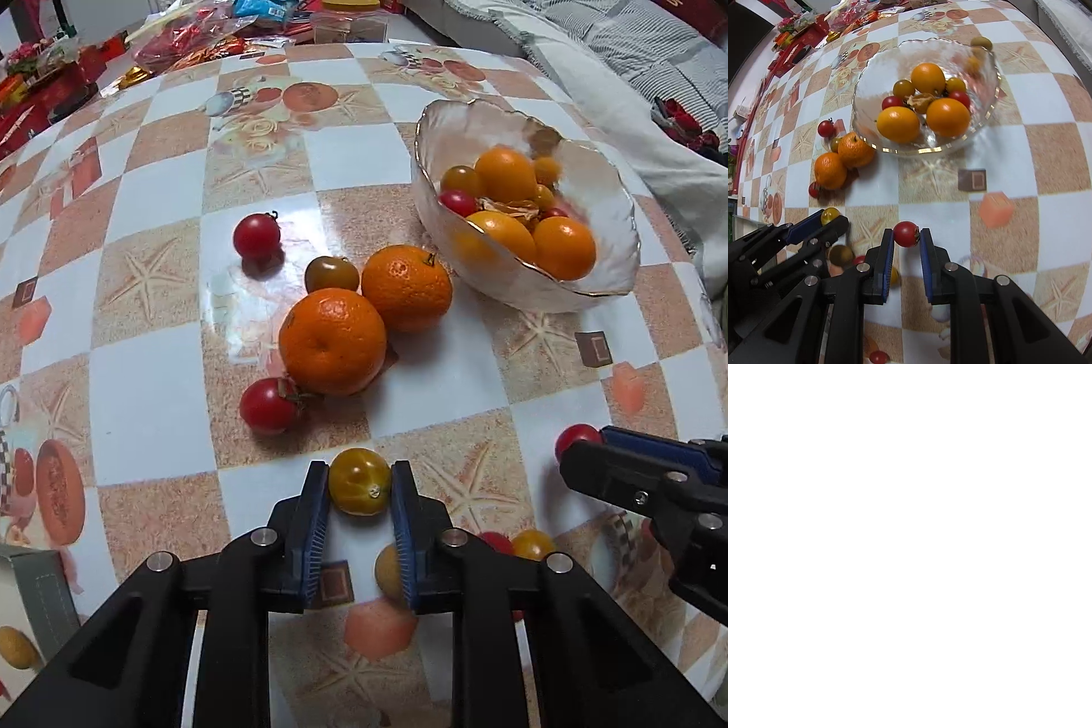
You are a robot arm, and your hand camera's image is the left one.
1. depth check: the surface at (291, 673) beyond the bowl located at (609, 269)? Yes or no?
no
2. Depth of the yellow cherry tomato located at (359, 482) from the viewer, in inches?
4.6 inches
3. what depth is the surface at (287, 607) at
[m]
0.063 metres
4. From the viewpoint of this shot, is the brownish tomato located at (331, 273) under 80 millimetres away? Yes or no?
no
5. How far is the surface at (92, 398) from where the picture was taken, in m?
0.127 metres
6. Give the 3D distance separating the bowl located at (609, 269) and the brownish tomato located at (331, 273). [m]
0.142 metres
